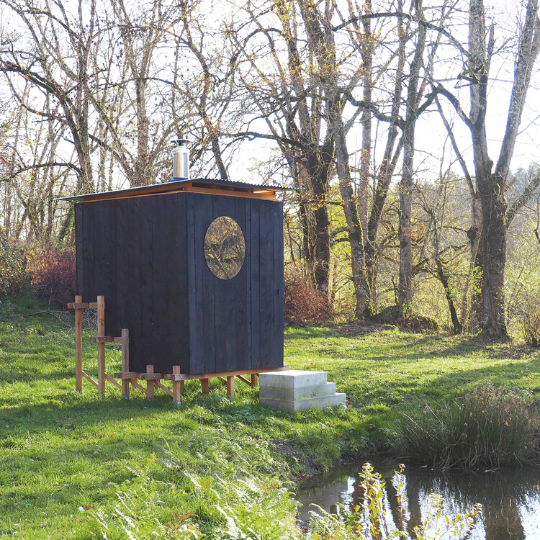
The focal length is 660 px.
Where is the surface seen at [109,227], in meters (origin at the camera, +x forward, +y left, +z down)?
(8.49, 2.08, -0.55)

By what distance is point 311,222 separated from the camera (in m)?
19.0

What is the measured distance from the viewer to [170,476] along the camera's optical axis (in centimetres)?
562

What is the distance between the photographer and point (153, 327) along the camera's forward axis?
809 centimetres

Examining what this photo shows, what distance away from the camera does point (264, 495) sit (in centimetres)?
511

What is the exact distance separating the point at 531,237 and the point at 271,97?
8.25 metres

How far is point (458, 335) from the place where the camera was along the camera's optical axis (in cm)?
1620

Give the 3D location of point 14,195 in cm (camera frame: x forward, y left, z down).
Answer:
(1775, 689, -201)

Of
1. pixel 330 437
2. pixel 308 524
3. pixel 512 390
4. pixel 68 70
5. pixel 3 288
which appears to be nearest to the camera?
pixel 308 524

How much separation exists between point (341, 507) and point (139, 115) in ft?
40.2

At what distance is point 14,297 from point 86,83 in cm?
560

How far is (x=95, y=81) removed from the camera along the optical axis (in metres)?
16.3

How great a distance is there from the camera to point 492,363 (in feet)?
39.6

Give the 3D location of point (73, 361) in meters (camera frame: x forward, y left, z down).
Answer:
(10.22, 3.05, 1.41)

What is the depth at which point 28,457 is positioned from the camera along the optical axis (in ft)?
19.0

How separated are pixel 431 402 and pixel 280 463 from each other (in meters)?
3.00

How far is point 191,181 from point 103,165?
10.4 meters

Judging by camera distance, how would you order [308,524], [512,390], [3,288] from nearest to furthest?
[308,524] < [512,390] < [3,288]

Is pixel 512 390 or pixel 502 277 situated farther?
pixel 502 277

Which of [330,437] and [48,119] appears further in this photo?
[48,119]

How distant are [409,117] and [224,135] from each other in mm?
4564

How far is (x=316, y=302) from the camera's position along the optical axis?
57.4 ft

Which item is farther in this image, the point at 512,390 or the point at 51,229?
the point at 51,229
